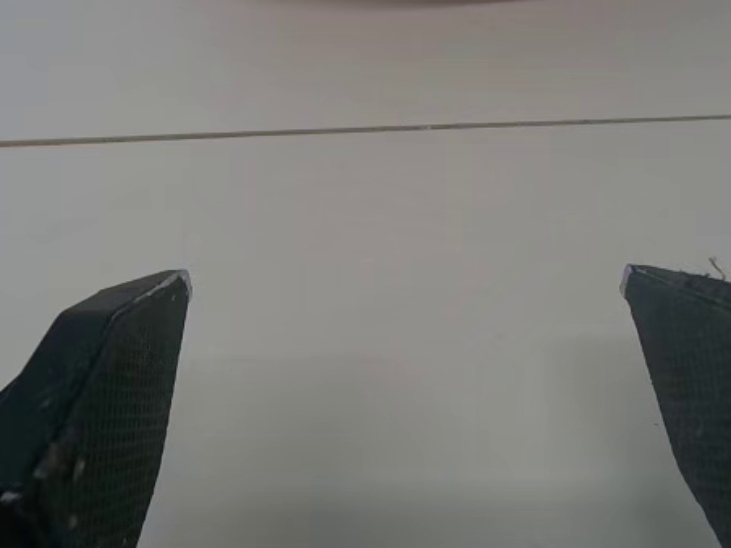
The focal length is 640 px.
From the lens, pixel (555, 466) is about 10.9 cm away.
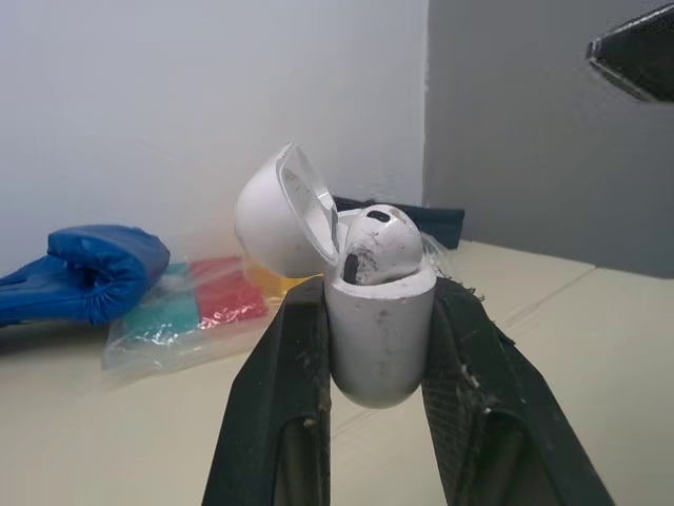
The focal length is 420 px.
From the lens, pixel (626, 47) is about 10.8 cm away.
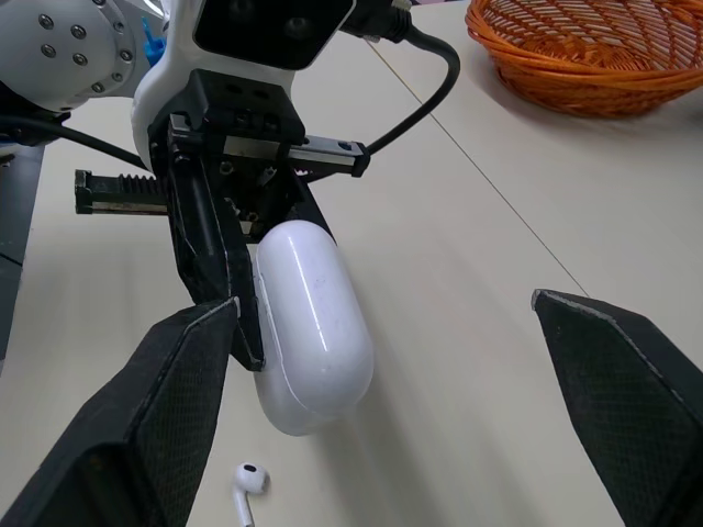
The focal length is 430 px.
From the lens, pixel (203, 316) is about 8.3 cm away.
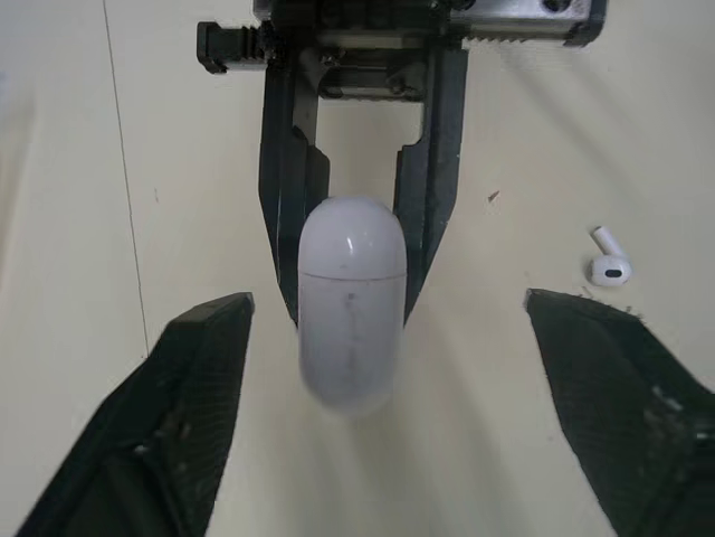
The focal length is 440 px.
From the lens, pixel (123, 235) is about 30.5 cm away.
